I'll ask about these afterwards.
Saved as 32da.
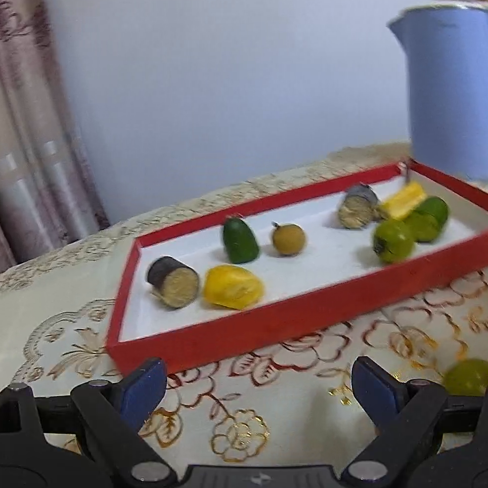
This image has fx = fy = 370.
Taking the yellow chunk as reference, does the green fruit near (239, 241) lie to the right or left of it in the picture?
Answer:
left
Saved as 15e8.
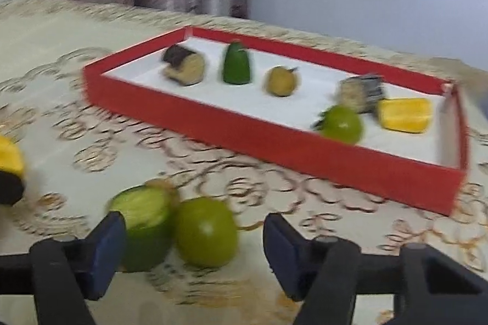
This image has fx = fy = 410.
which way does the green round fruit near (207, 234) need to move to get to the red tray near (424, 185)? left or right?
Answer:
right
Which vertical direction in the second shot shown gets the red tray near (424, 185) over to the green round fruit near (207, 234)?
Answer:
down
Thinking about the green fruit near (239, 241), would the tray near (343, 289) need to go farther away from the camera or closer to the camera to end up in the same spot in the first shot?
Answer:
farther
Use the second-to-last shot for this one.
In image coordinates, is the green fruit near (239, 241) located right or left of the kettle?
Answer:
left
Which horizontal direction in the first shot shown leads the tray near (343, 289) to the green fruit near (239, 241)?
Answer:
left
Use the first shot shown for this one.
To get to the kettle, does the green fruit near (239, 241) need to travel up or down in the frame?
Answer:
up
